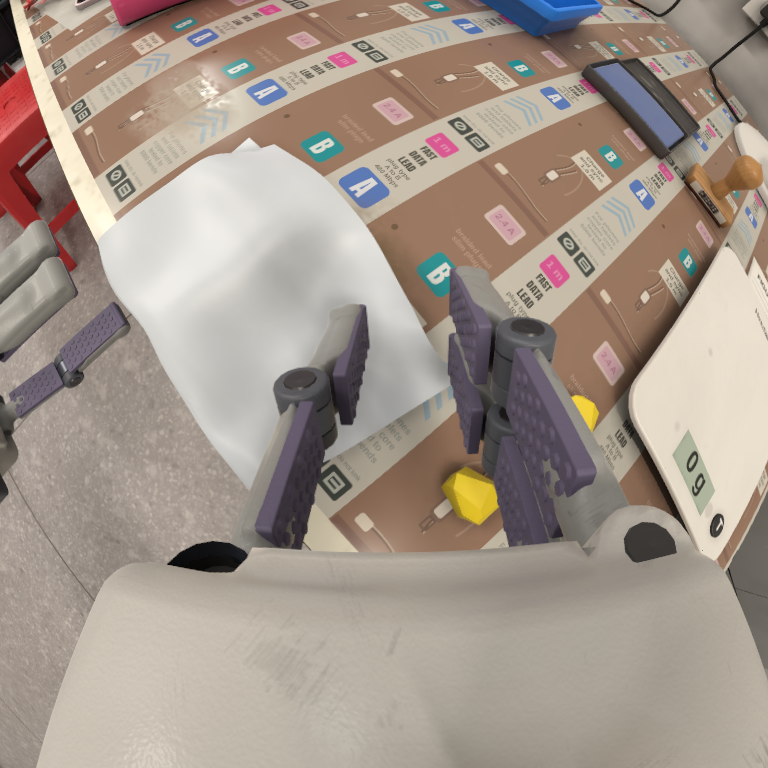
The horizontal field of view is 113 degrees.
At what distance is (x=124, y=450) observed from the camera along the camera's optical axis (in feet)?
2.697

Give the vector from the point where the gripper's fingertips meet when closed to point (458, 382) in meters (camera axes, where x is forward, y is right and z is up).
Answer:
(0.000, 0.017, -0.012)

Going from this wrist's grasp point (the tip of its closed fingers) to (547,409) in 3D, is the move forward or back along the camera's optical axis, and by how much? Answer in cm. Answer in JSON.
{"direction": "back", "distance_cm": 6.6}

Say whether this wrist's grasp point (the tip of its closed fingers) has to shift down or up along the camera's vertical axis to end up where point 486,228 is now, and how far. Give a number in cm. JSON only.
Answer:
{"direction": "up", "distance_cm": 7.7}

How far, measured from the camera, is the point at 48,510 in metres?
0.759

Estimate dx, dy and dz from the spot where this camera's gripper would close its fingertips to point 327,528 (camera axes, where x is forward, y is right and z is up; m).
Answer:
(0.047, -0.036, -0.082)

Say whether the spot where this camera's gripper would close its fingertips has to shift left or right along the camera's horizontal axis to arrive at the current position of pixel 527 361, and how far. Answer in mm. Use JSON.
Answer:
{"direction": "right", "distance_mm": 21}

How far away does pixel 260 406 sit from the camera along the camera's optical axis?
6.33 inches

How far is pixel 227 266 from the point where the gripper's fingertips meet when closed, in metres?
0.089

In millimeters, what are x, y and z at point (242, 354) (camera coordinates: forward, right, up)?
(163, -62, 13)

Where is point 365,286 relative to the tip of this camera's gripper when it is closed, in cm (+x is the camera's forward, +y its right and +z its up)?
(4.3, -1.7, 3.2)

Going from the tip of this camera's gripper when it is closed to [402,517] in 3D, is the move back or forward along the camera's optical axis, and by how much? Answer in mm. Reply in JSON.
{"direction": "forward", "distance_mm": 53}

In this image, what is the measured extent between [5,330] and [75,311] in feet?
3.396

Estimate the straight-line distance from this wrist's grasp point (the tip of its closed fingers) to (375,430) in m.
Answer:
0.053

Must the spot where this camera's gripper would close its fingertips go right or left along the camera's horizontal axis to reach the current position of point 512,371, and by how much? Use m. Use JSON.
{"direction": "right", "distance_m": 0.021}

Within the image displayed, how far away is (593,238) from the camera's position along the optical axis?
8.64 inches

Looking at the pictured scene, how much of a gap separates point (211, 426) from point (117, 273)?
84 mm

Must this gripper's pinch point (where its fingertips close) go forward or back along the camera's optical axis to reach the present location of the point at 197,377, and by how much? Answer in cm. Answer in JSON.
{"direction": "forward", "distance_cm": 2.2}

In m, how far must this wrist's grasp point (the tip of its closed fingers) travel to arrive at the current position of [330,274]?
0.066

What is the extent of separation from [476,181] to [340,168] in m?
0.082
